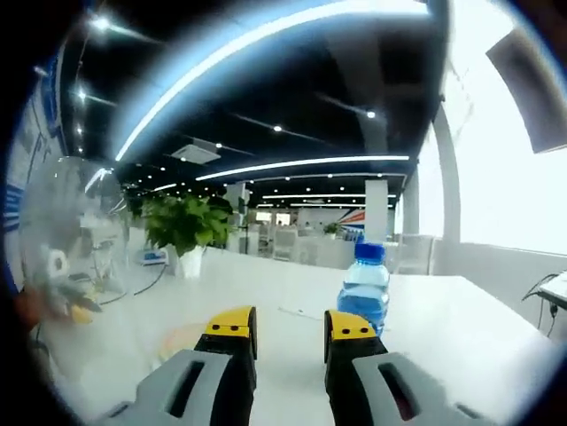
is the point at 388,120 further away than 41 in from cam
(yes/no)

Yes

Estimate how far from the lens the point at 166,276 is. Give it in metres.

Roughly 0.580 m

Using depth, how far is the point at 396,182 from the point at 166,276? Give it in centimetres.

Roughly 560.3 cm

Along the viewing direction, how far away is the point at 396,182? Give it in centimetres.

Roughly 473.6 cm

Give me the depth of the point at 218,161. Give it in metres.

Roughly 4.272 m

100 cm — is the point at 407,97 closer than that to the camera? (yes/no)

No

